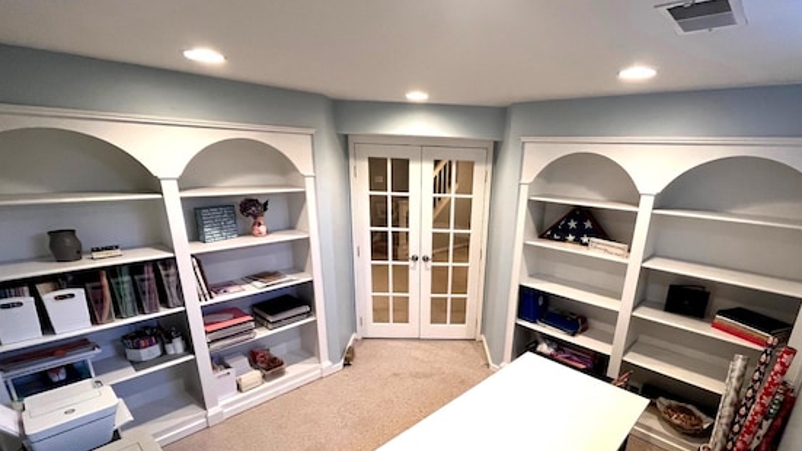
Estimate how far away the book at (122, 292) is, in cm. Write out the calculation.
Opposite edges: (118, 266), (127, 318)
Real span ~ 30.8 cm
Span in pixels = sqrt((127 - 118)**2 + (318 - 266)**2) = 53 px
Focal length ~ 370 px
Depth = focal length * real span / span in pixels = 370 * 30.8 / 53 = 215.0 cm
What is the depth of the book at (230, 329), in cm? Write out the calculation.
Opposite edges: (206, 337), (255, 325)
Real span ~ 36.5 cm
Span in pixels = sqrt((255 - 206)**2 + (337 - 325)**2) = 50 px
Depth = focal length * real span / span in pixels = 370 * 36.5 / 50 = 270.1 cm
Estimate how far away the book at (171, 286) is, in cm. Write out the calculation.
Opposite edges: (164, 259), (173, 307)
Real span ~ 30.8 cm
Span in pixels = sqrt((173 - 164)**2 + (307 - 259)**2) = 49 px
Depth = focal length * real span / span in pixels = 370 * 30.8 / 49 = 232.6 cm
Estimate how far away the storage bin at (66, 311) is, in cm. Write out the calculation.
Opposite edges: (62, 289), (72, 332)
Real span ~ 23.4 cm
Span in pixels = sqrt((72 - 62)**2 + (332 - 289)**2) = 44 px
Depth = focal length * real span / span in pixels = 370 * 23.4 / 44 = 196.8 cm
